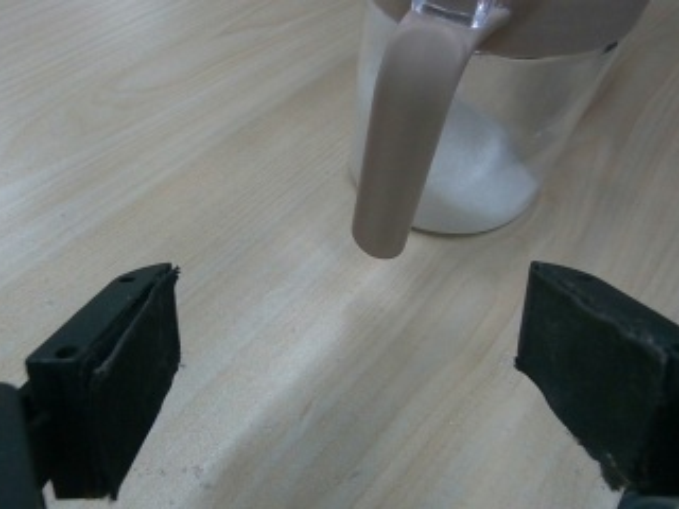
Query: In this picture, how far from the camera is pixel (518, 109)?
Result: Approx. 14.0 centimeters.
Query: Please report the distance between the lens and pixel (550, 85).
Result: Approx. 13.5 centimeters.
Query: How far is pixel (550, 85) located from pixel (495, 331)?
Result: Approx. 7.9 centimeters.
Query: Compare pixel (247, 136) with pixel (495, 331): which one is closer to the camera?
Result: Pixel (495, 331).
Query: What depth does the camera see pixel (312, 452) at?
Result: Approx. 13.1 centimeters.
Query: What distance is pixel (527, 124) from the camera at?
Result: Approx. 14.6 centimeters.
